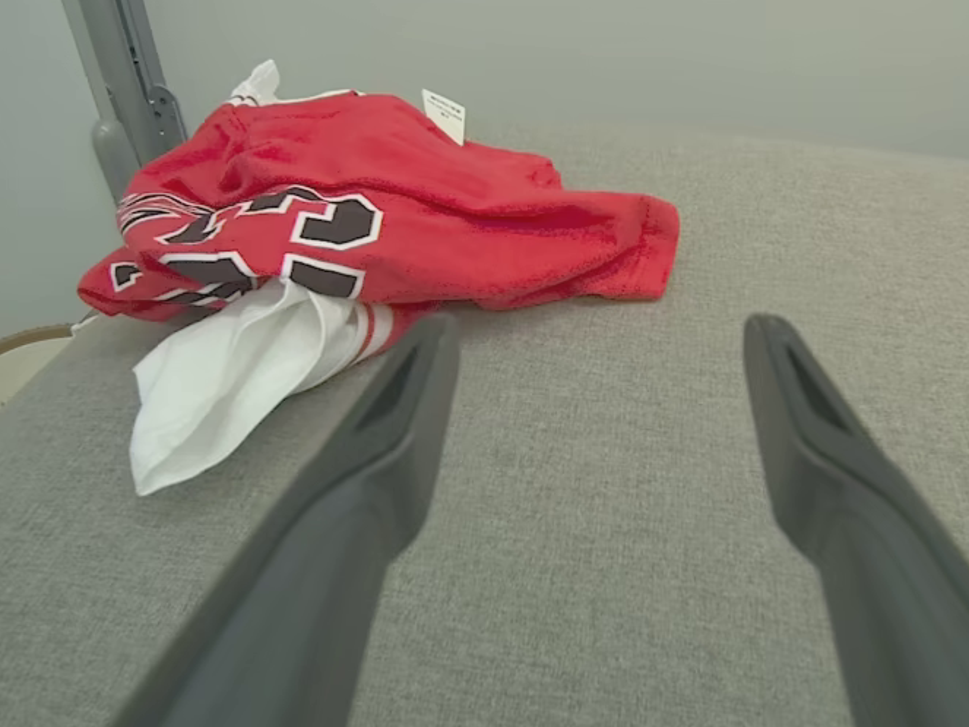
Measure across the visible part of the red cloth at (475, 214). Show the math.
Real size: about 24.6 cm
Edges: (120, 202), (678, 222)
Size in pixels = sqrt((678 - 120)^2 + (222 - 202)^2) = 558 px
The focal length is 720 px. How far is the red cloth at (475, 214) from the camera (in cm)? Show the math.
Depth = focal length * real size / size in pixels = 720 * 24.6 / 558 = 31.7 cm
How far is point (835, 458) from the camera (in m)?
0.08
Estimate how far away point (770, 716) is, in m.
0.19
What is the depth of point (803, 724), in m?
0.19
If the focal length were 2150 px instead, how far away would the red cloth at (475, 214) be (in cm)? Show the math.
Depth = focal length * real size / size in pixels = 2150 * 24.6 / 558 = 94.8 cm
